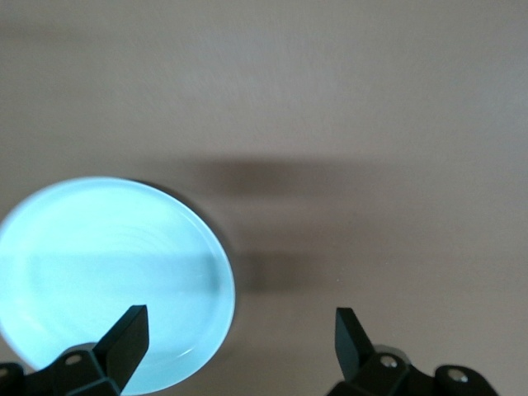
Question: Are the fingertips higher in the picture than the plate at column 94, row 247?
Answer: No

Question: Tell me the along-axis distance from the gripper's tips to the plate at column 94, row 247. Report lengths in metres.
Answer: Roughly 0.091 m

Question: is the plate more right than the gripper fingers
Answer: No

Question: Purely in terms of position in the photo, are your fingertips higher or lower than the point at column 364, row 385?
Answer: Higher

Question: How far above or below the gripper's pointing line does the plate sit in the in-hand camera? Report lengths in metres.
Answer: 0.012 m up

